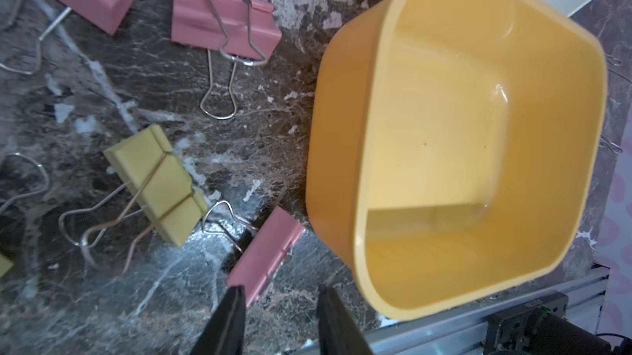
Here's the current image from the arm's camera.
### vertical offset of the shallow yellow-orange plastic storage box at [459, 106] from the tool axis in the gripper's own frame? Tell me briefly.
Around 0.8 in up, I think.

### How far are the pincers' tips from the pink clip at [281, 230]? Tell me briefly.
approx 2.3 in

### How far must the end effector move forward until its tips are level with the shallow yellow-orange plastic storage box? Tell me briefly.
6.1 in or so.

### Left or right: where is the shallow yellow-orange plastic storage box relative to the jaws? Tell me briefly.
Right.

